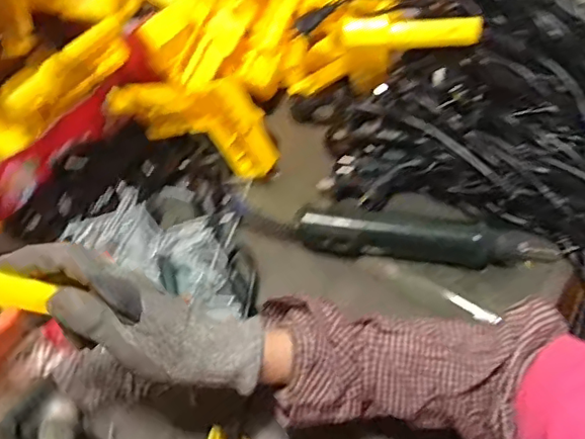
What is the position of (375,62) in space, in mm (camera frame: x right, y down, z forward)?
(96, -180, 656)

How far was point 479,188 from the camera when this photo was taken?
23.04 inches

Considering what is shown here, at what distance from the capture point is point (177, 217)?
619 mm

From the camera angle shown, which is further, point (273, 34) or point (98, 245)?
point (273, 34)

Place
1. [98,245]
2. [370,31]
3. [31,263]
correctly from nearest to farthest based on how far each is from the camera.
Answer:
[31,263] → [98,245] → [370,31]

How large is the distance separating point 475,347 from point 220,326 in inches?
7.40

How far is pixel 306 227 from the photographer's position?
1.889ft

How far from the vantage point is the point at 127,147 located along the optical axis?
65.2cm

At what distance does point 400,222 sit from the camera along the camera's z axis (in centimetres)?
57.3

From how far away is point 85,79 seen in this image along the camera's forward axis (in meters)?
0.609

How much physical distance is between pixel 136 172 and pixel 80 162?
2.37 inches

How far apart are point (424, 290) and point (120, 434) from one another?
0.996 feet

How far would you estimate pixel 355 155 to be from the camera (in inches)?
25.68

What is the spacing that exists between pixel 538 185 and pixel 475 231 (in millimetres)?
86

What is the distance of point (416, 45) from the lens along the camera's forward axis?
639mm

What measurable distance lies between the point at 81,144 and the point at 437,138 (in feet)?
1.263

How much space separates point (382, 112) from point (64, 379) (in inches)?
15.78

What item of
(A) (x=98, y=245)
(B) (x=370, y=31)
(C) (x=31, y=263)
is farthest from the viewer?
(B) (x=370, y=31)

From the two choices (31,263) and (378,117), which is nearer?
(31,263)

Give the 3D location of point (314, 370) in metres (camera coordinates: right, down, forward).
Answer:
(0.015, 0.104, 0.395)

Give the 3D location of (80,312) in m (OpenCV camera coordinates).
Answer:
(-0.131, 0.057, 0.355)

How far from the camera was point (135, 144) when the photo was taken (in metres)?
0.655
